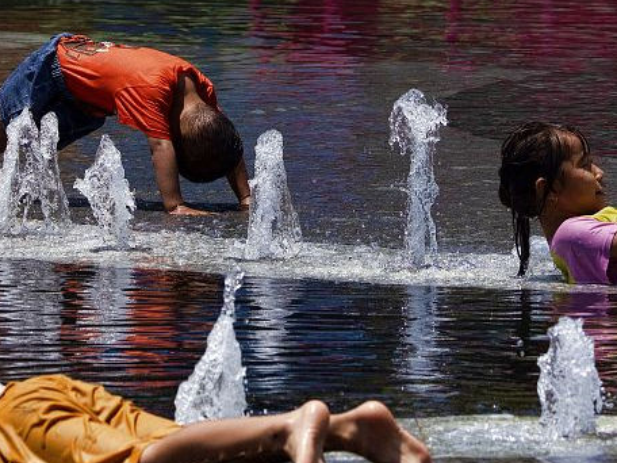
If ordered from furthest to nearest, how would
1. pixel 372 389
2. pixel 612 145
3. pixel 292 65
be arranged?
pixel 292 65 > pixel 612 145 > pixel 372 389

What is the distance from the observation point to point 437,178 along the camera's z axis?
1644 centimetres

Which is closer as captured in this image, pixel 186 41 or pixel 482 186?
pixel 482 186

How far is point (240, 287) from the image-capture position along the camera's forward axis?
12728 mm

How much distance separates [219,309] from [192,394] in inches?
84.1

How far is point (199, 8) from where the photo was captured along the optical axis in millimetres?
27255

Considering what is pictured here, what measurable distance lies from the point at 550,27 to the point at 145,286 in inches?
509

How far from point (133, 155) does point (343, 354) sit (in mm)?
6695

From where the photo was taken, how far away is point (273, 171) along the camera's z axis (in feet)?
45.5

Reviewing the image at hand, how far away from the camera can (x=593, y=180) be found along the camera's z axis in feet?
41.9

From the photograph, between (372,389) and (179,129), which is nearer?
(372,389)

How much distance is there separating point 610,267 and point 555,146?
15.6 inches

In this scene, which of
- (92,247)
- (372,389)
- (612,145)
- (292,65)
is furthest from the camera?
(292,65)

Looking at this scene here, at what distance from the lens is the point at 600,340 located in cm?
1118

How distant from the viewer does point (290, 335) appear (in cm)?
1144

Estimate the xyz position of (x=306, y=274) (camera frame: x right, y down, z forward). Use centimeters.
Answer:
(-1, 12, 1309)

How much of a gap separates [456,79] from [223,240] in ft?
24.0

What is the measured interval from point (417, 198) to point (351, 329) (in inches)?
83.4

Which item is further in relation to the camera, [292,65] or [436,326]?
[292,65]

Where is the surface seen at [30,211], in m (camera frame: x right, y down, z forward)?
(-0.96, -0.07, 15.45)

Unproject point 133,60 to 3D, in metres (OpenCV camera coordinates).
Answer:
(-0.61, -0.60, 15.64)

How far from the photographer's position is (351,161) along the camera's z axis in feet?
56.1

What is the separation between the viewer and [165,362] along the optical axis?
1086 cm
